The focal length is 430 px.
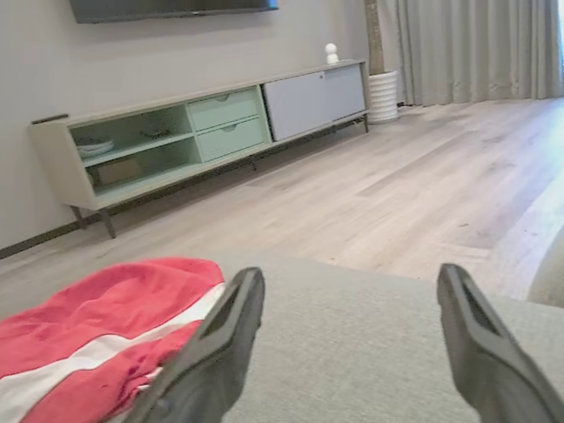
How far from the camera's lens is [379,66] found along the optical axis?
3326 millimetres

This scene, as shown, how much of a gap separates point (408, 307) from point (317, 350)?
9.4 centimetres

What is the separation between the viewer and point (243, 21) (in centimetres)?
270.8

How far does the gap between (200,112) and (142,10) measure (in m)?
0.55

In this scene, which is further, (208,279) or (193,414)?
(208,279)

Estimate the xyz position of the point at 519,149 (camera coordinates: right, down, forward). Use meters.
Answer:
(1.167, -0.312, 1.998)

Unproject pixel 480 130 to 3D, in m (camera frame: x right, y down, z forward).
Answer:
(1.202, -0.494, 2.508)

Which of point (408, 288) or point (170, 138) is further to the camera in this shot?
point (170, 138)

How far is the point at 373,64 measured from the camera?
10.809 ft

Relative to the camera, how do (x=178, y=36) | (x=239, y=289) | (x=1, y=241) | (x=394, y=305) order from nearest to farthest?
(x=239, y=289) < (x=394, y=305) < (x=1, y=241) < (x=178, y=36)

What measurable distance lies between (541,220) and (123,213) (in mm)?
1947

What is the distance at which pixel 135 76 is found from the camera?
2.32 meters

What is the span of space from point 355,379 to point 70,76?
220.8 centimetres

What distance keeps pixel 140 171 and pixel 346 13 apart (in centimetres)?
204.8

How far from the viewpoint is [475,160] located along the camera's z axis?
1.96 meters

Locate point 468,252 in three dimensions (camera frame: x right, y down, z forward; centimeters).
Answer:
(53.5, 11.7, 116.6)

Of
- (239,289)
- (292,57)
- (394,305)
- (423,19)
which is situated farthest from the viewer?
(423,19)

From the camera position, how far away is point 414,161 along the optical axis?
216.5 cm

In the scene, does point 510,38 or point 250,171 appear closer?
point 250,171

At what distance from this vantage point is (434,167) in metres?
1.98

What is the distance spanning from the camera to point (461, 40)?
3414 millimetres

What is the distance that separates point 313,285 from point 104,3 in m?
2.10

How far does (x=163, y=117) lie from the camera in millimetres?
2323
